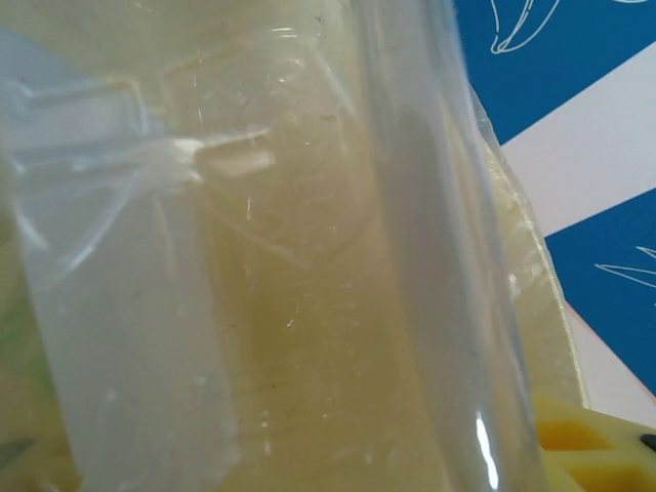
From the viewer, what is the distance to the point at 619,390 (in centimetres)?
56.6

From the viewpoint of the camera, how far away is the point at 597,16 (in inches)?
13.11

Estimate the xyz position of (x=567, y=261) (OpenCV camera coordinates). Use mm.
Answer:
(287, 20, 482)

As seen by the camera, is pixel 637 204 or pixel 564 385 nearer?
pixel 564 385

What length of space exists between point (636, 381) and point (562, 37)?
46.8 centimetres

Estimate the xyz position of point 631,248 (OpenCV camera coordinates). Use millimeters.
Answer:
(332, 3, 437)

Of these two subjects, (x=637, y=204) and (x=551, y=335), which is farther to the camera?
(x=637, y=204)

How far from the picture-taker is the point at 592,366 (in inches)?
22.15

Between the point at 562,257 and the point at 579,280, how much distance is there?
3.9 centimetres

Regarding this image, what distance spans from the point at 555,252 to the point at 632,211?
3.64 inches

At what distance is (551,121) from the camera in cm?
39.6

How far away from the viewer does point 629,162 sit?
387mm

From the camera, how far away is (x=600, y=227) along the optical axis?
43.8 cm

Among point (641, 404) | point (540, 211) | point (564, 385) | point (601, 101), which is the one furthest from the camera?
point (641, 404)

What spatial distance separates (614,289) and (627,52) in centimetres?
27.1

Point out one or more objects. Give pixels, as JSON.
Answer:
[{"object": "clear bottle", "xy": [256, 256]}]

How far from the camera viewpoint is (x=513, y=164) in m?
0.441

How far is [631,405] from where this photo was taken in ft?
1.881
